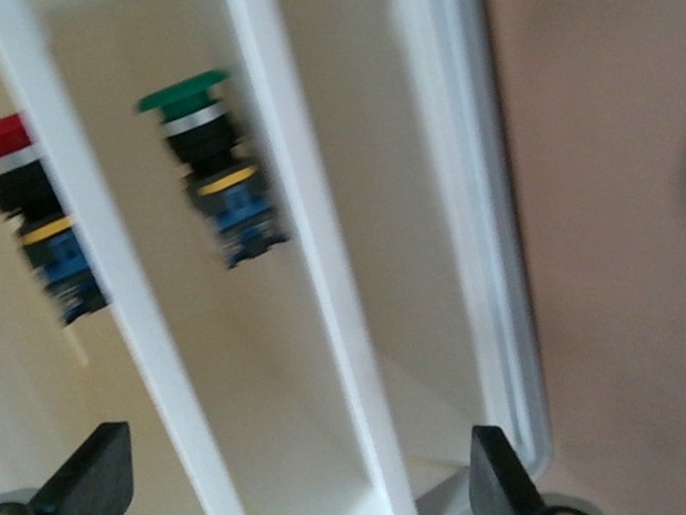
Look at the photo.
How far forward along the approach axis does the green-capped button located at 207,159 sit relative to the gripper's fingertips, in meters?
0.080 meters.

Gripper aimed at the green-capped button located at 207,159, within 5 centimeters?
No.

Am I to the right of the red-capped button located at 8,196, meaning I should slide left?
Yes.

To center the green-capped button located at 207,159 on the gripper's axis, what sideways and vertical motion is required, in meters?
Left by 0.043 meters / up by 0.088 meters.

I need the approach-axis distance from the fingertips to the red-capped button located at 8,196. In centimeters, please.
5.1 centimeters.

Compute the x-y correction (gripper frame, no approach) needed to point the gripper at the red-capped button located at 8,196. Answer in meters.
Left by 0.110 meters / up by 0.074 meters.

